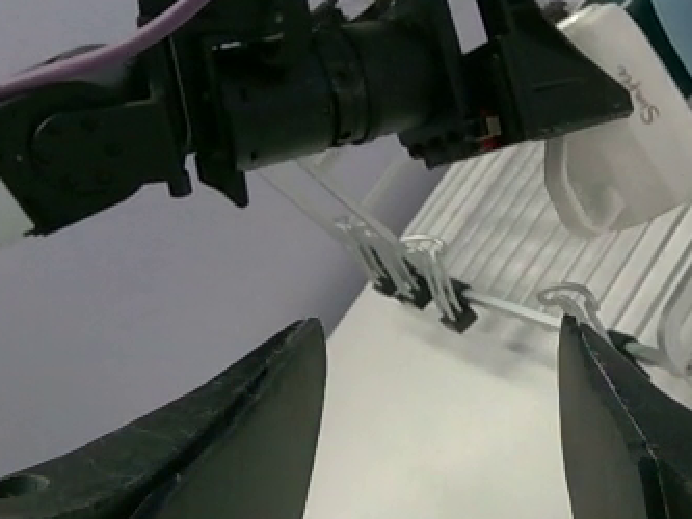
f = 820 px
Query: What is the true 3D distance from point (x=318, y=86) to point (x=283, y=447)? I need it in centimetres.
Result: About 26.4 centimetres.
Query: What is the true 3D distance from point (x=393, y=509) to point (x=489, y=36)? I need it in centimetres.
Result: About 38.1 centimetres.
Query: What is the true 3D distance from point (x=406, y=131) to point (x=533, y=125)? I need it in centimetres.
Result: About 7.4 centimetres.
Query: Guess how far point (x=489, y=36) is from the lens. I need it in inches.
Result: Approximately 14.9 inches.
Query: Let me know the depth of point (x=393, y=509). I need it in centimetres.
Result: I'd estimate 61.9 centimetres.
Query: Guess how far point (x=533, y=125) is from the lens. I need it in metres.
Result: The camera is 0.373 metres from point (x=533, y=125).
